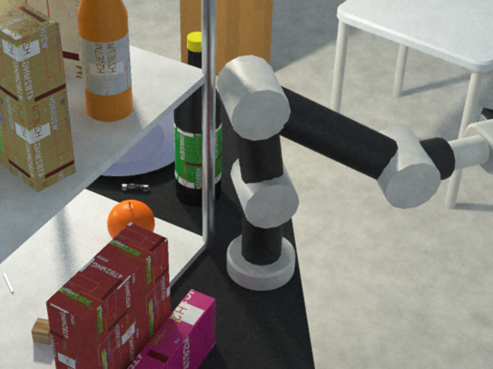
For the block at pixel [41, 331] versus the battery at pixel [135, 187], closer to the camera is the block.
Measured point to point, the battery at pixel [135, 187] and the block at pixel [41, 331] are 0.36 m apart.
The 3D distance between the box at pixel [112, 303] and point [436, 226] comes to 1.52 m.
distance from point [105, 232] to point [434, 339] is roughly 0.98 m
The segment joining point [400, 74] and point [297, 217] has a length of 0.67 m.
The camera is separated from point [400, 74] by 2.90 m.
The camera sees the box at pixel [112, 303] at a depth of 1.12 m.
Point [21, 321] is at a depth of 1.35 m.
